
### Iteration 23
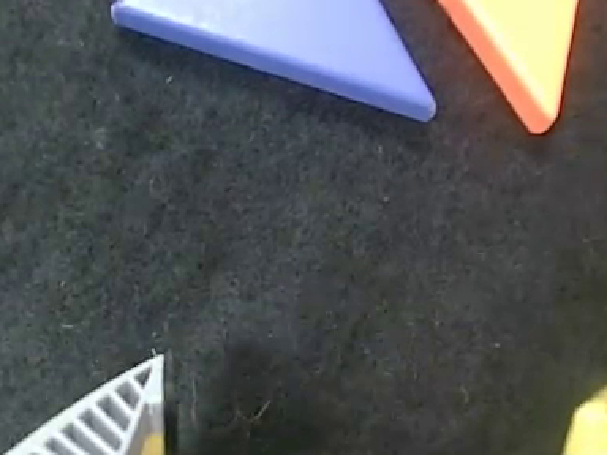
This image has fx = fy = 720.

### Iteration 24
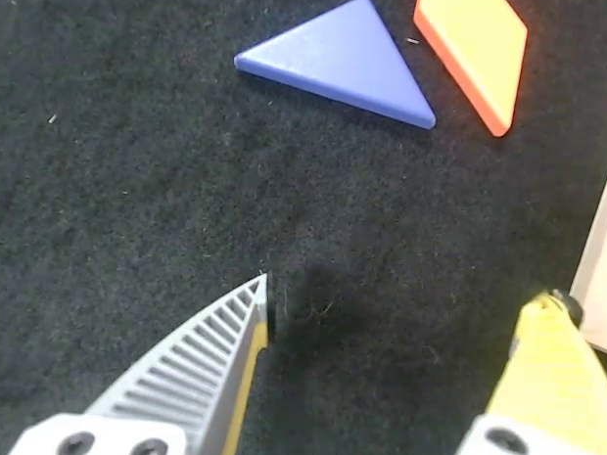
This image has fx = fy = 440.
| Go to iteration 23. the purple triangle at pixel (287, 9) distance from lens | 14.0 centimeters. |
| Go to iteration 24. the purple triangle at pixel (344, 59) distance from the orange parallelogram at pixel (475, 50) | 4.0 centimeters. |
